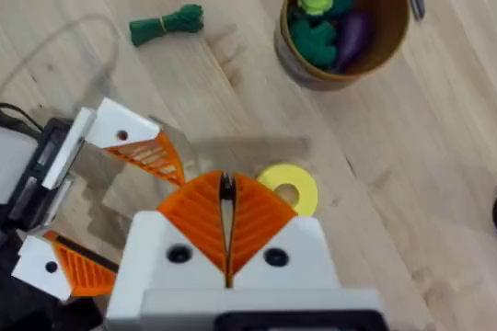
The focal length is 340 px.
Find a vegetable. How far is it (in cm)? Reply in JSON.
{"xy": [355, 24], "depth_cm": 42.2}
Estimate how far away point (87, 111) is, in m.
0.27
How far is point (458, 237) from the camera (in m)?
0.49
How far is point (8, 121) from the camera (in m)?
0.29
